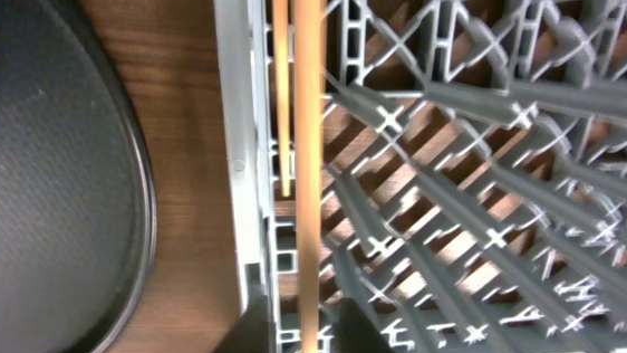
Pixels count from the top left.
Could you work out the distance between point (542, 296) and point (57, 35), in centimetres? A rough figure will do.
~30 centimetres
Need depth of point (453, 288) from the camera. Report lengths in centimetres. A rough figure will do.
The depth is 21 centimetres.
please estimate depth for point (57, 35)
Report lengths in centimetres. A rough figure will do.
Looks like 19 centimetres.
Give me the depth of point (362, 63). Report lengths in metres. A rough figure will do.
I'd say 0.20 metres.
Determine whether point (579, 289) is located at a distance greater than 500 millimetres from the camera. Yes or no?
No
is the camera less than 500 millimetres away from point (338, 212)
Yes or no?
Yes
